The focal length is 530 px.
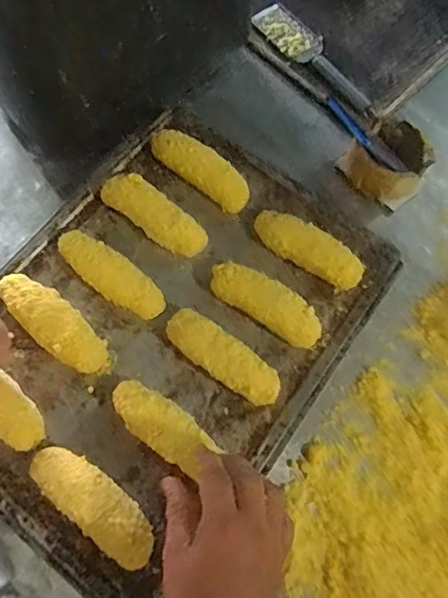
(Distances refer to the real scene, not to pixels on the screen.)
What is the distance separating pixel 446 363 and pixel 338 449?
0.16 m

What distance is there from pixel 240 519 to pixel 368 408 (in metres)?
0.22

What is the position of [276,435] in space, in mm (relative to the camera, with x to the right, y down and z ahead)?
(50, 131, 530)

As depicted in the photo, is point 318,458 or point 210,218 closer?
point 318,458

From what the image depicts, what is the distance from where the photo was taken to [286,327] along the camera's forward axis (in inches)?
21.64

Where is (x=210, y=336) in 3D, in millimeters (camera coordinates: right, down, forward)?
(-14, 36, 534)

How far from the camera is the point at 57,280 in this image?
57.3 cm

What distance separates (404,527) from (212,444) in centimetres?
20.2

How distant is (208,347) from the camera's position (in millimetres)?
531

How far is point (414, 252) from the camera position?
0.64 metres

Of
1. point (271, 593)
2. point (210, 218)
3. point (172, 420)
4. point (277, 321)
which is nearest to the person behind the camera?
point (271, 593)

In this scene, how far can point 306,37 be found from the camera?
2.365ft

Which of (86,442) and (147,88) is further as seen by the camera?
(147,88)

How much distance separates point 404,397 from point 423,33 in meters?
0.52

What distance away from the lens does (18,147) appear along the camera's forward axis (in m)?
0.64

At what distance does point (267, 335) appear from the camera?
1.875 ft

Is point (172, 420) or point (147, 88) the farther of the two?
point (147, 88)

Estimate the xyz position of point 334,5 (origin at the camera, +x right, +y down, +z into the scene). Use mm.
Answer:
(162, -429, 753)

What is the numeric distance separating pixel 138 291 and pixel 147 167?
0.556 ft

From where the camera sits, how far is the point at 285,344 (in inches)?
22.24

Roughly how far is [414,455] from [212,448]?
0.21 metres

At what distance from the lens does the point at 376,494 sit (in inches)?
21.37

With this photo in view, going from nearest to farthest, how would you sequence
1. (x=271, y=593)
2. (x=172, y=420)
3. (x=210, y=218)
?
(x=271, y=593), (x=172, y=420), (x=210, y=218)
